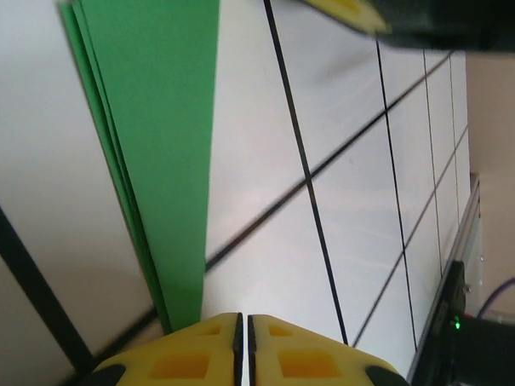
- Move the jaws to point at the green sheet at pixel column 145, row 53: how far each way? I need it in inches. A rough figure will do. Use signs: + is right and up.
= [-1, 3]
